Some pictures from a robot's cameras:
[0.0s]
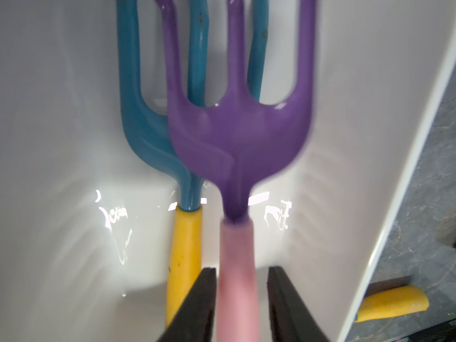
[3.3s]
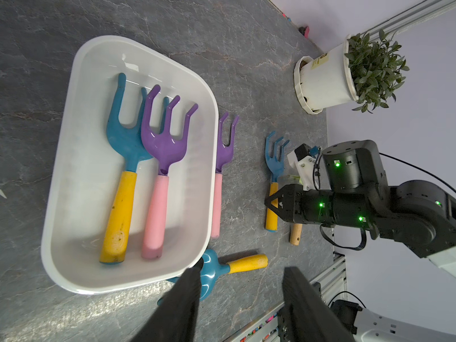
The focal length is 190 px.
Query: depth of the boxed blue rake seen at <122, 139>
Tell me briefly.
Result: Its depth is about 24.7cm.
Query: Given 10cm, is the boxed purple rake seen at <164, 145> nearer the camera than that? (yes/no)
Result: no
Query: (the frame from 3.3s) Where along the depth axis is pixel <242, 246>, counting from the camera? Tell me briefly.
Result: Somewhere near 38.1cm.
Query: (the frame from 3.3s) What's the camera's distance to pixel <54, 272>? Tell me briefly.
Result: It's 16.6cm away.
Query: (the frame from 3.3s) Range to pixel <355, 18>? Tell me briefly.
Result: Somewhere near 58.5cm.
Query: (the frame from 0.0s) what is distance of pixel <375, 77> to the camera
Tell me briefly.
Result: I'd estimate 8.2cm.
